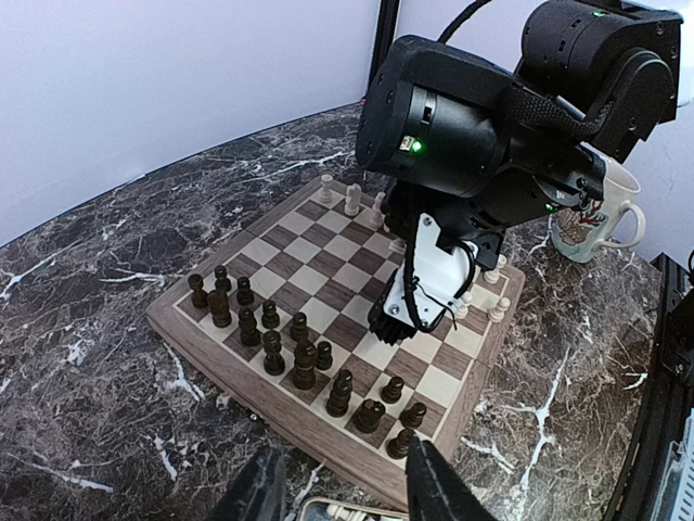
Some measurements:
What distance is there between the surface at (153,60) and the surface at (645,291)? 81.5cm
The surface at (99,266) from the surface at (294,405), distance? 28.4cm
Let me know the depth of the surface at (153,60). 44.0cm
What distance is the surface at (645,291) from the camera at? 43.6cm
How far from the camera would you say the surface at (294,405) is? 26.7cm
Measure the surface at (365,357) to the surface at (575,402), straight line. 22.7cm
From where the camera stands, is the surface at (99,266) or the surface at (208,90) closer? The surface at (99,266)
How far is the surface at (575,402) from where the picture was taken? 30.7cm
